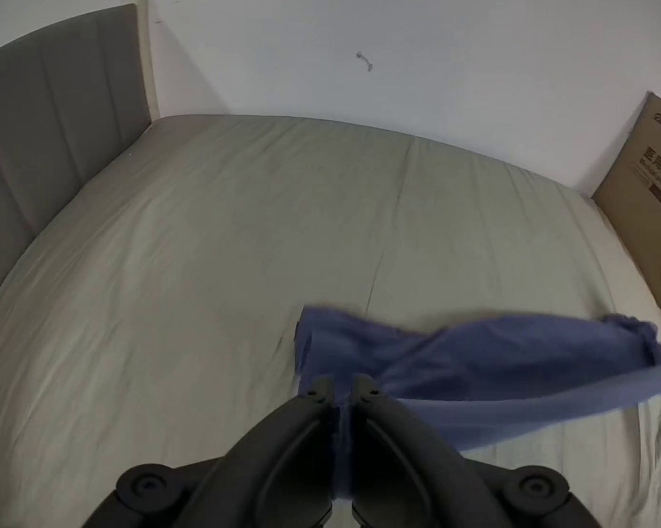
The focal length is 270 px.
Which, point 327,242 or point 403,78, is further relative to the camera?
point 403,78

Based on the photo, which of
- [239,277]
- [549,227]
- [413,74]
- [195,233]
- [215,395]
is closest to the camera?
[215,395]

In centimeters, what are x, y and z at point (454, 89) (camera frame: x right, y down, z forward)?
(30.6, -43.8, 54.0)

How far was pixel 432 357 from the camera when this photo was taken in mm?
226

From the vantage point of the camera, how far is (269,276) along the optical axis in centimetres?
29.8

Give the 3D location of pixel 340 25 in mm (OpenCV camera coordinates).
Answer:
(15, -544, 459)

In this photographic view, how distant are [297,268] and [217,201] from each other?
17.7cm

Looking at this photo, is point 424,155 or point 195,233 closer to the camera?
point 195,233

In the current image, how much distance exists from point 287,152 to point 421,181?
258 mm

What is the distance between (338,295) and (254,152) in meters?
0.343

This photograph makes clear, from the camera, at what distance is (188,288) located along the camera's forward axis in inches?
10.82

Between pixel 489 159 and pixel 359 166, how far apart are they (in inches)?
16.49

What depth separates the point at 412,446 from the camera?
6.0 cm

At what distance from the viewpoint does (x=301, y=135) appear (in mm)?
546

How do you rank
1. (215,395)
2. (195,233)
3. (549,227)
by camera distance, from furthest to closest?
(549,227) > (195,233) > (215,395)

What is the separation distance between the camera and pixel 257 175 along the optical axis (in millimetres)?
426

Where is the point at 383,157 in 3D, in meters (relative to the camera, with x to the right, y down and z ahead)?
(0.107, -0.216, 0.516)

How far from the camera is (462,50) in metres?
0.460

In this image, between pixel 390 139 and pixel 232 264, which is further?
pixel 390 139

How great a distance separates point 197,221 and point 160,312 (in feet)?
0.471

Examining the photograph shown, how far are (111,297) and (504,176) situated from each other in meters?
0.800

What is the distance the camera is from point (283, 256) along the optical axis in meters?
0.319

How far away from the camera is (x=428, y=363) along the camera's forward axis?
22.1 cm
